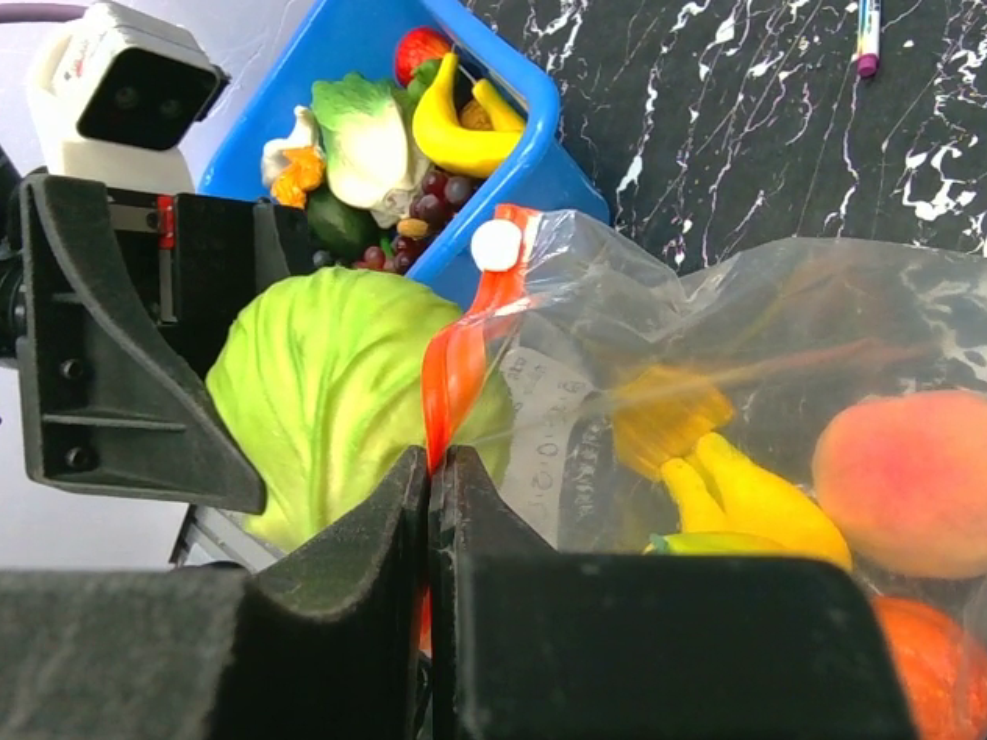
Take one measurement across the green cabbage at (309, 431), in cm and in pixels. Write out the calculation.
Real size ≈ 8.7 cm
Edges: (278, 547), (354, 270)
Size in pixels = √((354 − 278)² + (547 − 270)²) = 287 px
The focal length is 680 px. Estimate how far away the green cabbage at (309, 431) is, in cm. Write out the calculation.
Depth = focal length × real size / size in pixels = 680 × 8.7 / 287 = 20.6 cm
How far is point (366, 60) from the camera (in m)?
0.642
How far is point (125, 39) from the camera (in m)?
0.218
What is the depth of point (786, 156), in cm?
39.3
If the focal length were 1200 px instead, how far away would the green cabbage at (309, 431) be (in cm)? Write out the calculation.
Depth = focal length × real size / size in pixels = 1200 × 8.7 / 287 = 36.4 cm
